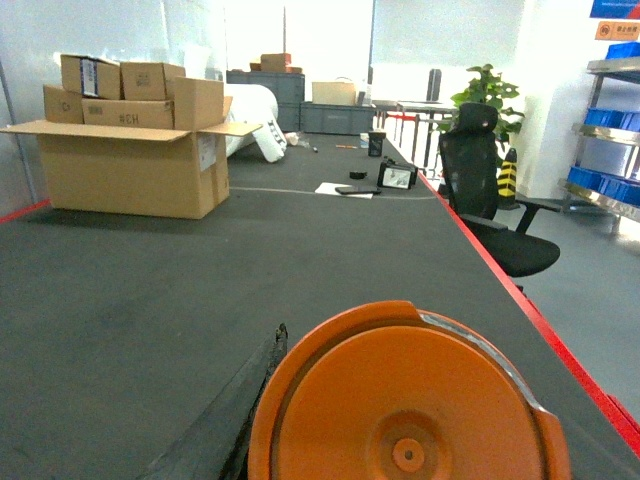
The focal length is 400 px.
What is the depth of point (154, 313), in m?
0.71
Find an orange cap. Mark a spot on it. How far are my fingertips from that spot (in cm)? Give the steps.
Where the fingertips would meet: at (363, 340), depth ≈ 10.1 cm
Orange cap: at (400, 401), depth ≈ 6.5 cm
Ahead = object depth − fingertip depth = 6.5 − 10.1 = -3.6 cm
Right of the fingertips ≈ 0.3 cm
Down from the fingertips ≈ 0.2 cm
Straight-line distance = √(ahead² + right² + down²) = √((-3.6)² + 0.3² + 0.2²) = 3.6 cm
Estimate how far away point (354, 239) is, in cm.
108.1
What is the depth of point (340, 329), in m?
0.07
